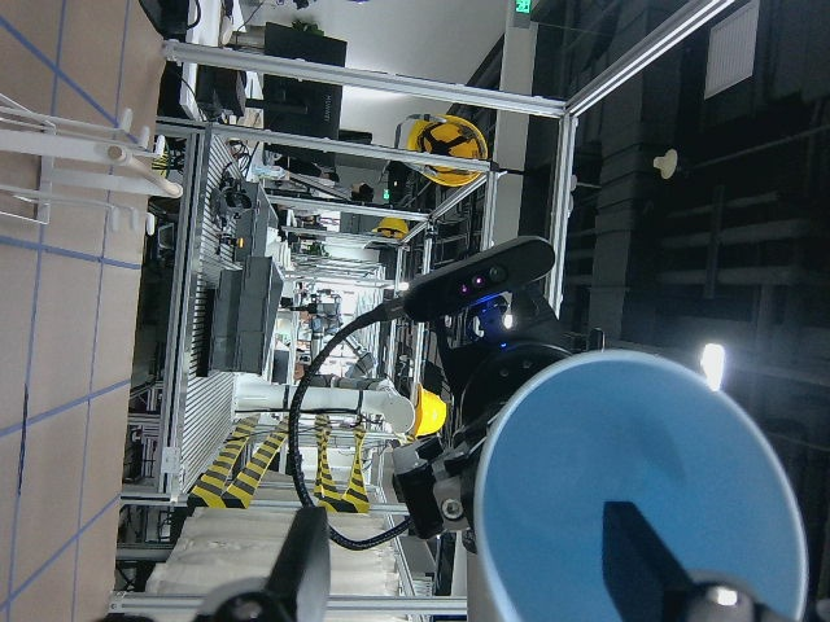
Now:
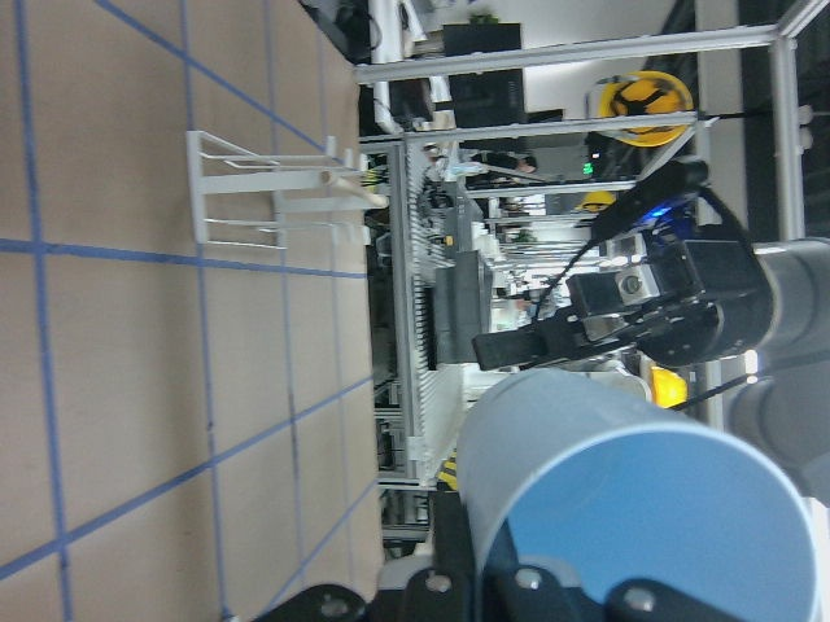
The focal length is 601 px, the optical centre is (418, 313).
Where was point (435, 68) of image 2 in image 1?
[252, 63]
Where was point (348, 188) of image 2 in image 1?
[139, 170]
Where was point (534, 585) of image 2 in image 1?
on the gripper
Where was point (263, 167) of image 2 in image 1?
[35, 127]
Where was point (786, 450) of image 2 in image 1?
hidden
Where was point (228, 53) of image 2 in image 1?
out of view
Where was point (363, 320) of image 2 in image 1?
[131, 316]
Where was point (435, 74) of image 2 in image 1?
[251, 69]
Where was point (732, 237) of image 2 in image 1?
moved
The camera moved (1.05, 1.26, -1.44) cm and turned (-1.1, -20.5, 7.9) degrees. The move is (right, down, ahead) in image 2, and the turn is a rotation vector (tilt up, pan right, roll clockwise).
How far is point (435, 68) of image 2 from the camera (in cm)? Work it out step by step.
In image 1: (252, 63)
Lens distortion: small
Corrected for the turn = (252, 63) rotated by (1.1, 20.5, -7.9) degrees = (438, 70)
Shift in x = 438 − 435 = 3 px, too small to triangulate
Depth by eye ≈ 135.1 cm
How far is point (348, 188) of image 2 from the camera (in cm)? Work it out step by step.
In image 1: (139, 170)
Lens distortion: small
Corrected for the turn = (139, 170) rotated by (1.1, 20.5, -7.9) degrees = (355, 194)
Shift in x = 355 − 348 = 7 px, too small to triangulate
Depth by eye ≈ 70.8 cm
